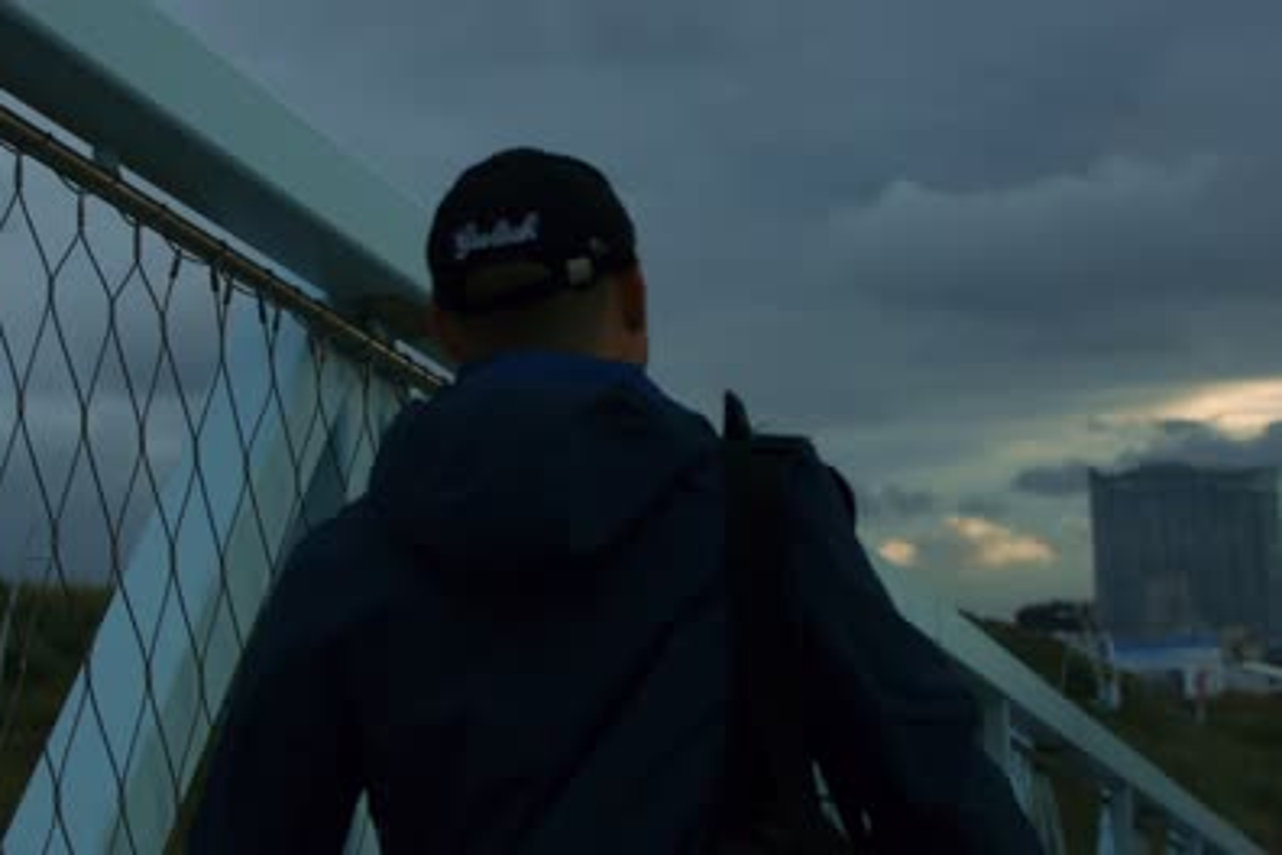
Report the depth value at the black baseball cap at (526, 228). Answer in cm. Round it. Write numbers in words. two hundred sixty-seven centimetres
How far does the camera sit from the point at (823, 600), in cm? Round it. Write numbers in words. two hundred fifty centimetres
How far from the point at (655, 568) is the black baseball cap at (526, 228), in cm? Round it. Write numbers in words. thirty-three centimetres
In this picture, how far from the camera is the point at (720, 736), in cm? Round it. Write numbers in words. two hundred fifty-one centimetres
Estimate the distance from the camera to the point at (509, 490). Answer in cm. Round it. Write numbers in words. two hundred fifty-one centimetres
The point at (655, 568) — depth, in cm? Round it. Write numbers in words. two hundred fifty-five centimetres
